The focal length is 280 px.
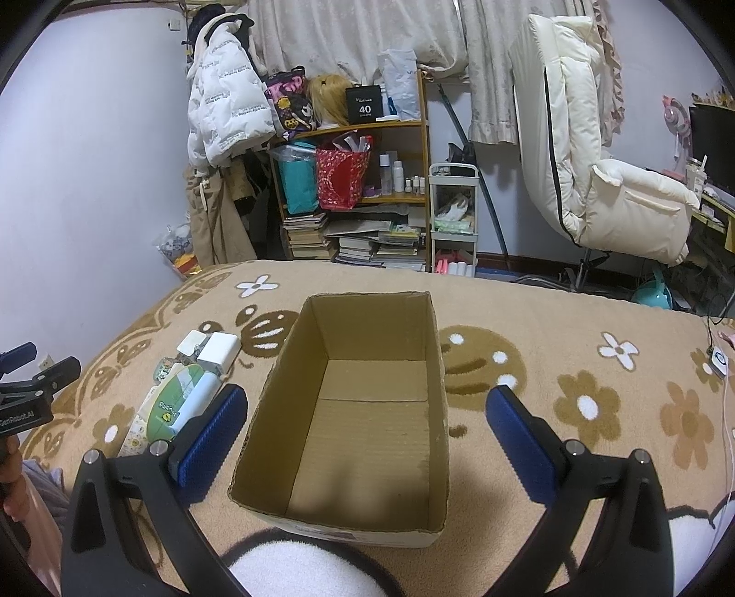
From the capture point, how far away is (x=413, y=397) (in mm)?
329

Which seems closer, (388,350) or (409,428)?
(409,428)

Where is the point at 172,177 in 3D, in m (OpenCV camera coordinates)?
(-1.054, -0.700, 1.168)

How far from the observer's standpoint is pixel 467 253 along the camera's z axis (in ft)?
4.25

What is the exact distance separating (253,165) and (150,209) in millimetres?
599

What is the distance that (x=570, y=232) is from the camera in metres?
0.64

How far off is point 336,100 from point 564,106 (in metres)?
0.91

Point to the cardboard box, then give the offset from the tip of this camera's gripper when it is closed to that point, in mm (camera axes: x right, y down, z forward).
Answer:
(359, 413), offset (-9, 90, 186)

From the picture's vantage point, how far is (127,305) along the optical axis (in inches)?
41.29

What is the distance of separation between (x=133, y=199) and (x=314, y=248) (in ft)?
3.32

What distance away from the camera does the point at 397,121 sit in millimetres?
945

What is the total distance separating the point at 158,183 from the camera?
110.0 cm

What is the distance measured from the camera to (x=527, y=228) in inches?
49.41

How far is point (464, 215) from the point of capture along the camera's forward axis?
3.651ft

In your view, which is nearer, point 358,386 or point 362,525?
point 362,525

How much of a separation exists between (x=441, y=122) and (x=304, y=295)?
1134mm

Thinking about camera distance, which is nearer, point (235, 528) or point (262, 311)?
point (235, 528)

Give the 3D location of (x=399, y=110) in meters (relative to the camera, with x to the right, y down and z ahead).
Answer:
(0.136, -0.777, 0.933)
